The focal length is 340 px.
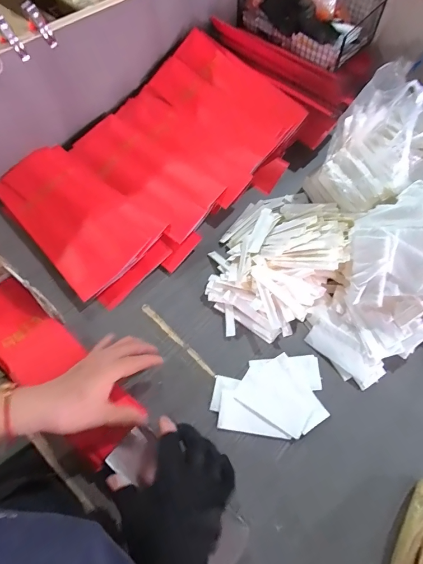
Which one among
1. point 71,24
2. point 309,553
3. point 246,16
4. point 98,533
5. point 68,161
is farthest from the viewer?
point 246,16

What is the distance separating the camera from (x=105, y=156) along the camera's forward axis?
58.0cm

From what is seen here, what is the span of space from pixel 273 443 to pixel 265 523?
0.08 meters

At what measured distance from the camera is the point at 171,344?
1.619 feet

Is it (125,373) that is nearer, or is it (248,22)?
(125,373)

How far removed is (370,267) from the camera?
0.45m

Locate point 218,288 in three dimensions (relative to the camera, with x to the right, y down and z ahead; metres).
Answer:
(0.011, 0.007, 0.505)

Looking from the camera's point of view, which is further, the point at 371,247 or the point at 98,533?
the point at 371,247

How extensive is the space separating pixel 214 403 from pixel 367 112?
50.1 cm

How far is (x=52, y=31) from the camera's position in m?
0.48

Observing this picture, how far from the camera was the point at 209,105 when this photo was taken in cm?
60.4

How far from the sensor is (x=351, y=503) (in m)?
0.40

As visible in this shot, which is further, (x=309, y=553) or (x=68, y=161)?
(x=68, y=161)

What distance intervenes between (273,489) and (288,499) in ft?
0.07

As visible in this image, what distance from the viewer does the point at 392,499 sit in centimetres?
40.3

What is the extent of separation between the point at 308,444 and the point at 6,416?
0.34 meters

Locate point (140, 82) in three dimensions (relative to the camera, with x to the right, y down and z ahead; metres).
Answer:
(-0.140, -0.395, 0.640)

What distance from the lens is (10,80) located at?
0.49 metres

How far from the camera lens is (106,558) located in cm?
27.6

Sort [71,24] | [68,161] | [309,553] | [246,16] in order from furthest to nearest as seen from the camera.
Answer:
1. [246,16]
2. [68,161]
3. [71,24]
4. [309,553]

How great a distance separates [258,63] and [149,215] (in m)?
0.38

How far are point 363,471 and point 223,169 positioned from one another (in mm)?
473

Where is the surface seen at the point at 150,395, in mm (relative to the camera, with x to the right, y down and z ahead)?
(-79, 147, 461)
